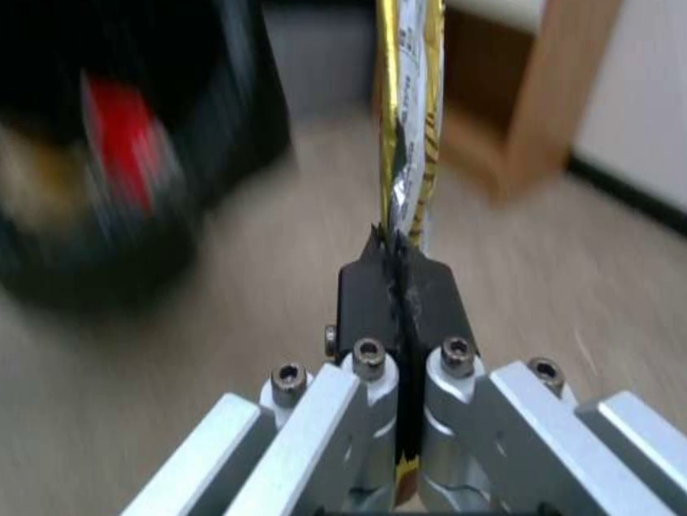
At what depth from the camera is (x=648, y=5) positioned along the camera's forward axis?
31.17 inches

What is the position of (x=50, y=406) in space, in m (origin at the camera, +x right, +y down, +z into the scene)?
(-0.311, 0.119, 0.427)

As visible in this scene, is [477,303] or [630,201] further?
[630,201]

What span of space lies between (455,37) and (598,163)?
1.500ft

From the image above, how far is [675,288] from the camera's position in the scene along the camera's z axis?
70.4 centimetres

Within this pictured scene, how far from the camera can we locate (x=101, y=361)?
47.2 cm

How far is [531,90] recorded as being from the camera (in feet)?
2.368

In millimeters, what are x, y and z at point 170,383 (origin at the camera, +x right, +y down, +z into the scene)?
(-200, 109, 461)

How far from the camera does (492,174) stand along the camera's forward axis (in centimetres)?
81.8

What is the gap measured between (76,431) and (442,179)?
0.744 m

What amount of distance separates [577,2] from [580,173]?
14.20 inches

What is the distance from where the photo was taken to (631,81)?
2.773 feet

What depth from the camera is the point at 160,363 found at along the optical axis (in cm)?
47.9

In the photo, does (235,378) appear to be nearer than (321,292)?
Yes

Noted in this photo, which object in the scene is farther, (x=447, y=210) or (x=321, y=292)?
(x=447, y=210)

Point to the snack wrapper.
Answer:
(410,84)

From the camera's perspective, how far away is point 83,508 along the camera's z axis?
0.362 m

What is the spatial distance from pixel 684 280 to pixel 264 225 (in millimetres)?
782
